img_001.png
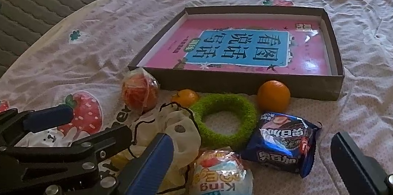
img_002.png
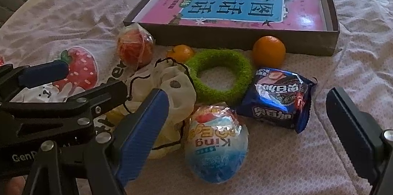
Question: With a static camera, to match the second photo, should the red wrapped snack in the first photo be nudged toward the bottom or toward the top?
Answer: toward the top

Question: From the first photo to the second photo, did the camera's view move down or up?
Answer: down

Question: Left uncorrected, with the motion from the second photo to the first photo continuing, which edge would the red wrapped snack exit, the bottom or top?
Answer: bottom

